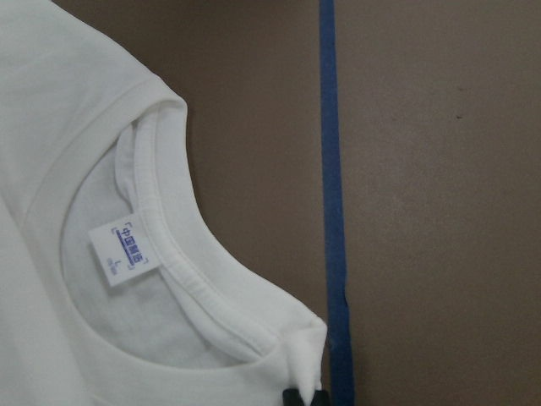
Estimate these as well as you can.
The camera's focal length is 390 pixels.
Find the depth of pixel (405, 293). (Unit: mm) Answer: 180
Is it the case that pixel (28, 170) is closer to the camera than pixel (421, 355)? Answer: nope
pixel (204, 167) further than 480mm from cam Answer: nope
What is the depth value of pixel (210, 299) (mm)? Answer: 180
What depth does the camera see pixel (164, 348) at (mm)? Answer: 179
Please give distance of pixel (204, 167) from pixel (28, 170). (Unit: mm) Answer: 102
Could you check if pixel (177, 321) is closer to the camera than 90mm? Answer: nope
